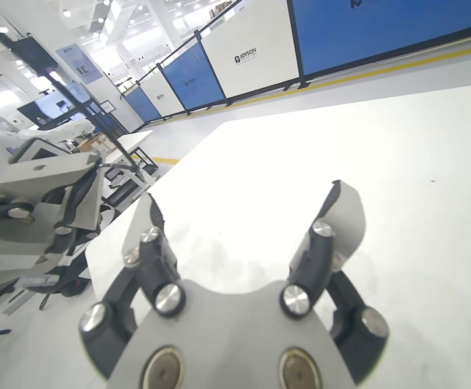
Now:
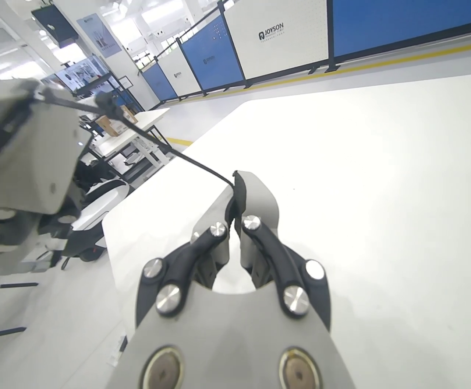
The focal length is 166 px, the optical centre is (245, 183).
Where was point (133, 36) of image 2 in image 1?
[114, 62]
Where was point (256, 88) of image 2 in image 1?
[237, 106]
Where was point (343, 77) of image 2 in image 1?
[314, 92]
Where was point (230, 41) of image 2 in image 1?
[209, 64]
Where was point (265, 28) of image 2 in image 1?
[240, 53]
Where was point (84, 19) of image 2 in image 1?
[64, 49]
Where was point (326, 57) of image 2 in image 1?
[297, 76]
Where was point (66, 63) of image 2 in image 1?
[45, 91]
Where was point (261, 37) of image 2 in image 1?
[237, 61]
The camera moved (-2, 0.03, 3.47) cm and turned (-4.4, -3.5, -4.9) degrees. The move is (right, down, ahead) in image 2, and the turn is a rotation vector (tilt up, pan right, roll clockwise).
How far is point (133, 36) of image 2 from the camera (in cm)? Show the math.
Same point in image 1: (114, 62)
Lens distortion: small
With the camera's turn undone = (114, 62) rotated by (4.4, 3.5, 4.9) degrees = (134, 37)
Disparity in x = 134 − 133 = 1 px, too small to triangulate
Estimated depth ≈ 368.2 cm
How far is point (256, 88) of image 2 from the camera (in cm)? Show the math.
Same point in image 1: (237, 106)
Lens distortion: small
With the camera's turn undone = (237, 106) rotated by (4.4, 3.5, 4.9) degrees = (254, 90)
Disparity in x = 254 − 256 = -2 px, too small to triangulate
Estimated depth ≈ 253.0 cm
